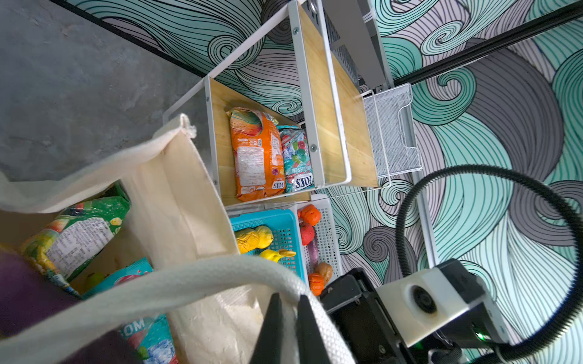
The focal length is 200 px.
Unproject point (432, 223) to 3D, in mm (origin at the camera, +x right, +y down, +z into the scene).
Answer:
(494, 117, 693)

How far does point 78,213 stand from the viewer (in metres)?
0.210

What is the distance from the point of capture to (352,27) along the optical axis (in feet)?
0.947

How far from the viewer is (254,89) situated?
671 millimetres

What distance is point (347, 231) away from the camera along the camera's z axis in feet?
2.807

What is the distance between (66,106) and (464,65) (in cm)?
99.3

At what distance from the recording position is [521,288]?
22.82 inches

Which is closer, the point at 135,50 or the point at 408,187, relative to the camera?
the point at 135,50

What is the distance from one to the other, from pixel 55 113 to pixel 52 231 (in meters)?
0.205

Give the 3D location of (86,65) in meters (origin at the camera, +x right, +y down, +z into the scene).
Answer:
(-0.333, -0.187, 0.337)

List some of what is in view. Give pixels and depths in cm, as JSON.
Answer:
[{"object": "green-yellow snack packet", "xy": [78, 233], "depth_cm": 21.1}]

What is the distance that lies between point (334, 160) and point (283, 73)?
50.0 centimetres

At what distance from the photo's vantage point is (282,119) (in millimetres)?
482

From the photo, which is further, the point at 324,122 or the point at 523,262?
the point at 523,262

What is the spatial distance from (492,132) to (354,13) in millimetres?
636

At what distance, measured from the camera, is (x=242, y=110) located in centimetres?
34.4

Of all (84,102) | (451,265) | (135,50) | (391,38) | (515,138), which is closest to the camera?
(451,265)

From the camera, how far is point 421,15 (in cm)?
48.8
